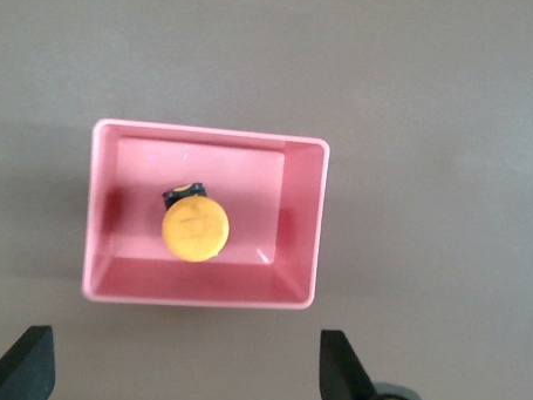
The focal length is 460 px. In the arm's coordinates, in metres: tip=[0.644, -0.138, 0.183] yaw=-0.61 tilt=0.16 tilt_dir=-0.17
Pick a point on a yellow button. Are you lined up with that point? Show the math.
Yellow button: at (196, 223)
Going straight down, the gripper lands at: (170, 243)
Error right in the image ≈ 0.012 m
Error up in the image ≈ 0.027 m
Image right, in the arm's axes = (cos(yaw), sin(yaw)) = (cos(-0.61), sin(-0.61)) = (0.820, -0.573)
Image up, in the arm's axes = (-sin(yaw), cos(yaw)) = (0.573, 0.820)
Move = error right * image right + error up * image up = 0.012 * (0.820, -0.573) + 0.027 * (0.573, 0.820) = (0.025, 0.015) m
Goal = tip + move = (0.644, -0.138) + (0.025, 0.015) = (0.669, -0.123) m
Length of the move = sqrt(0.025^2 + 0.015^2) = 0.029 m
Lined up (within 0.02 m)? 0.029 >= 0.02, so no
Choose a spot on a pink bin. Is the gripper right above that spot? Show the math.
Pink bin: at (266, 178)
Going straight down, the gripper lands at: (170, 243)
Error right in the image ≈ 0.074 m
Error up in the image ≈ 0.047 m
Image right, in the arm's axes = (cos(yaw), sin(yaw)) = (cos(-0.61), sin(-0.61)) = (0.820, -0.573)
Image up, in the arm's axes = (-sin(yaw), cos(yaw)) = (0.573, 0.820)
Move = error right * image right + error up * image up = 0.074 * (0.820, -0.573) + 0.047 * (0.573, 0.820) = (0.088, -0.004) m
Goal = tip + move = (0.644, -0.138) + (0.088, -0.004) = (0.732, -0.142) m
Length of the move = sqrt(0.088^2 + (-0.004)^2) = 0.088 m
Lined up (within 0.02 m)? 0.088 >= 0.02, so no
